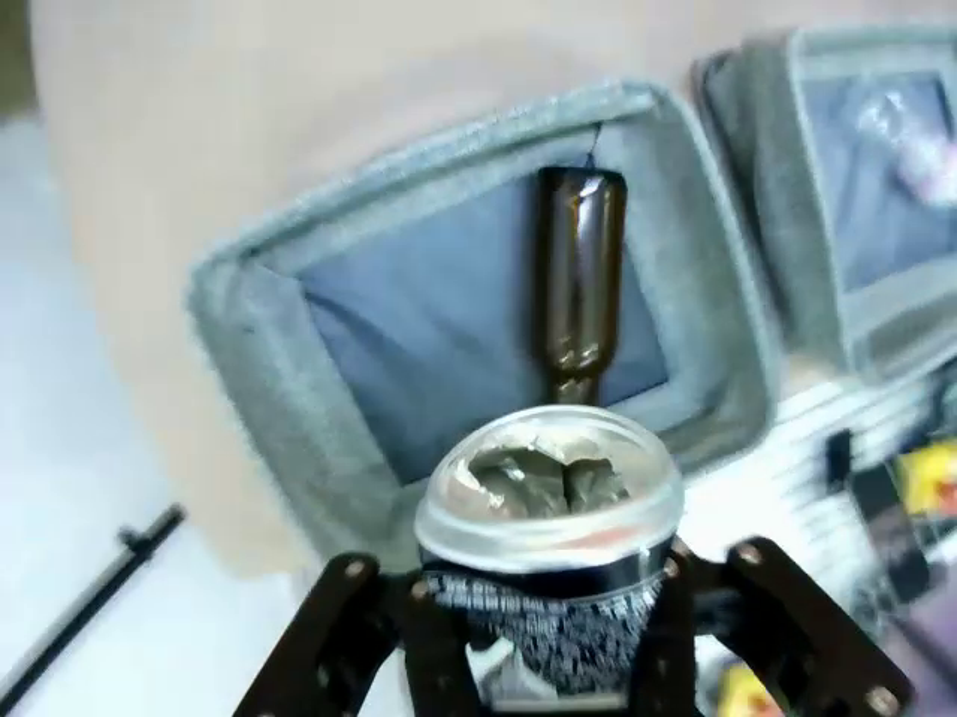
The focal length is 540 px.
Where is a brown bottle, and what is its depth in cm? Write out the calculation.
Location: (582, 269)
Opposite edges: (536, 277), (621, 282)
Apparent span = √((621 - 536)² + (282 - 277)²) = 85 px
Physical span ≈ 4.8 cm
Depth = focal length × physical span / apparent span = 540 × 4.8 / 85 = 30.5 cm
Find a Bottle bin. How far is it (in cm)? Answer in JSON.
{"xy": [256, 351], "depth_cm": 32.2}
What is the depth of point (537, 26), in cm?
30.4
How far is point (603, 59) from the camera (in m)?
0.310
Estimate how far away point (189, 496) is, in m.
0.381
